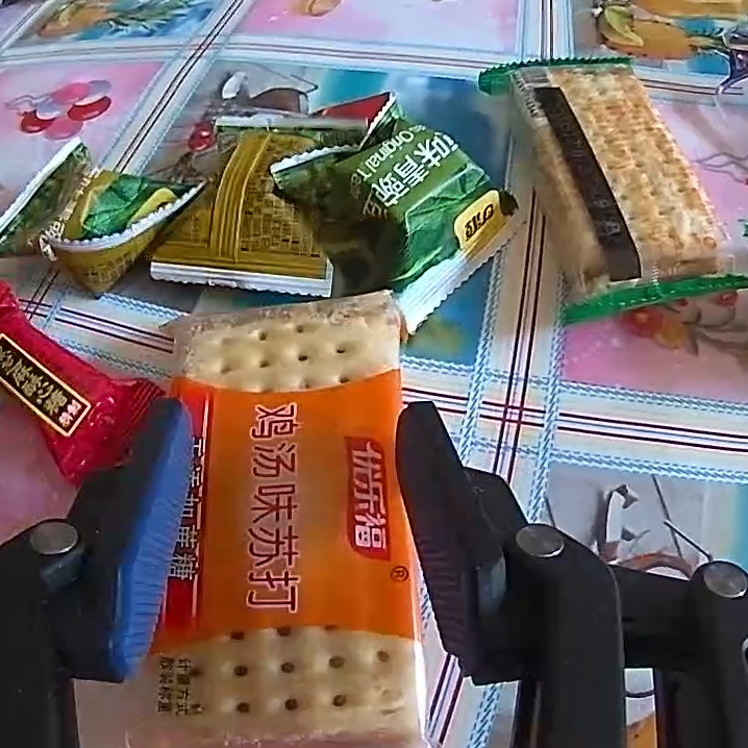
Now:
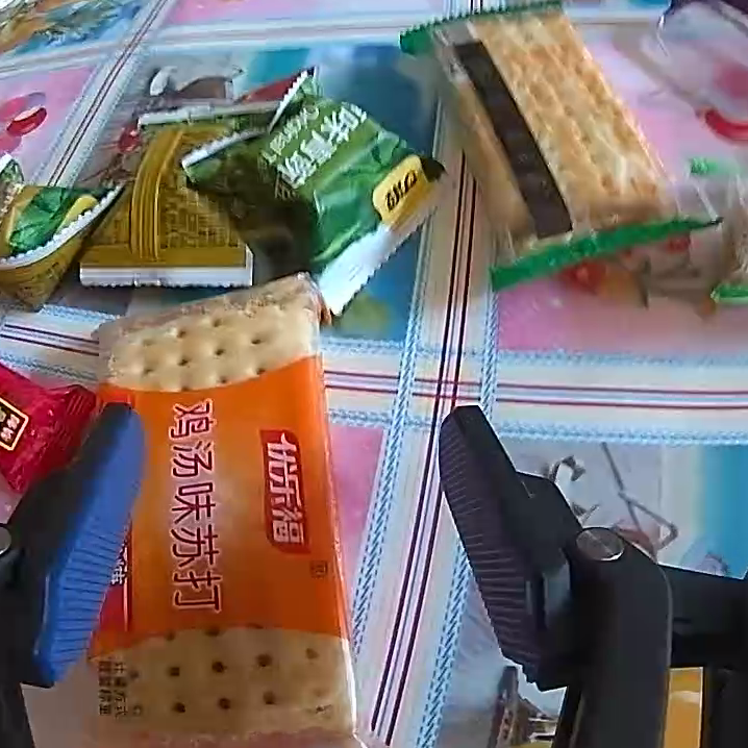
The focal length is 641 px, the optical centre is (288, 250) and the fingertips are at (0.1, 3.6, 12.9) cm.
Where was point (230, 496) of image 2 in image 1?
[311, 498]
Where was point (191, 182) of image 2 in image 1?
[278, 189]
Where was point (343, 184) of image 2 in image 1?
[431, 209]
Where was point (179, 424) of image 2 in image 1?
[261, 425]
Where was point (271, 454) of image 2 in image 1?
[355, 461]
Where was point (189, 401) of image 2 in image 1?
[271, 403]
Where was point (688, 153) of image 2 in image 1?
[742, 216]
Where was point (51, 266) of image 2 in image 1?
[123, 254]
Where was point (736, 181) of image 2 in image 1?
out of view
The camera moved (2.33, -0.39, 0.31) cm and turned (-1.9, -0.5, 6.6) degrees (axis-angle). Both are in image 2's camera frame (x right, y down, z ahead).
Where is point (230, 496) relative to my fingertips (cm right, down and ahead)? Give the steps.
In image 1: (311, 498)
Lens distortion: small
With the camera's turn undone = (311, 498) rotated by (1.9, 0.5, -6.6) degrees = (343, 469)
Disparity in x = 343 - 230 = 113 px
Pixels from centre = 343 - 288 = 55 px
Depth = (focal length * move right - pixels from centre * move ahead) / disparity = (641 * 2.33 - 55 * 0.31) / 113 = (1493.53 - 17.05) / 113 = 1476.48 / 113 = 13.1 cm
Right of the camera ≈ -1.2 cm
Down from the camera ≈ 5.3 cm
From the fingertips = (right, down, depth) - fingertips = (-1.2, 5.3, 13.1) - (0.1, 3.6, 12.9) = (-1.3, 1.7, 0.2) cm
Between the fingers? maybe
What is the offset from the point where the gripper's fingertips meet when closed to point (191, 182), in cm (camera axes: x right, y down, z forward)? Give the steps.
In image 1: (278, 189)
Lens distortion: small
With the camera's turn undone = (278, 189) rotated by (1.9, 0.5, -6.6) degrees = (275, 169)
Disparity in x = 275 - 191 = 84 px
Pixels from centre = 275 - 288 = -13 px
Depth = (focal length * move right - pixels from centre * move ahead) / disparity = (641 * 2.33 - (-13) * 0.31) / 84 = (1493.53 - (-4.03)) / 84 = 1497.56 / 84 = 17.8 cm
Right of the camera = (x - centre x) * depth / focal length = (191 - 288) * 17.8 / 641 = -2.7 cm
Down from the camera = (y - centre y) * depth / focal length = (182 - 250) * 17.8 / 641 = -1.9 cm
From the fingertips = (right, down, depth) - fingertips = (-2.7, -1.9, 17.8) - (0.1, 3.6, 12.9) = (-2.8, -5.5, 4.9) cm
Between the fingers? no
